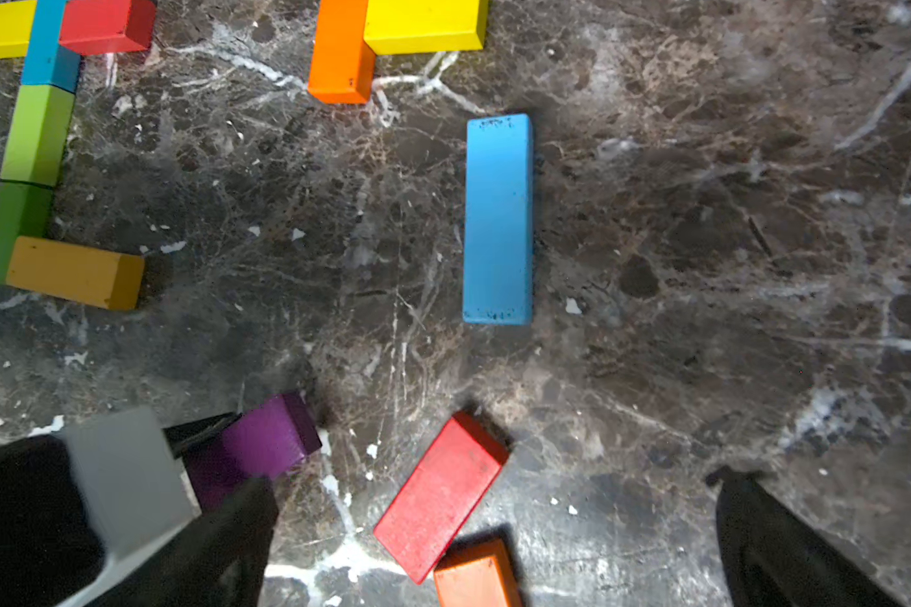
(1) Is the red block at 460,466 to the gripper's left or to its right?
Solution: left
(2) Is the yellow block at 425,15 to the gripper's left or to its right?
Solution: left
(3) move needed by the fingertips to reach the light-blue block at 499,139, gripper frame
Give it in centimeters. Round it. Just the number. Positive means right and down and forward.
Solution: (+0, -4, +13)
(4) Give the vertical distance between the gripper's pointing direction and the yellow block at 425,15 in the hand-mounted camera view. Give it in centimeters. Round it. Just the number. Positive means down.
Solution: -9
(5) Would the gripper still be short of the yellow block at 425,15 after advancing 8 centimeters in the direction it points? Answer yes or no.
Solution: yes
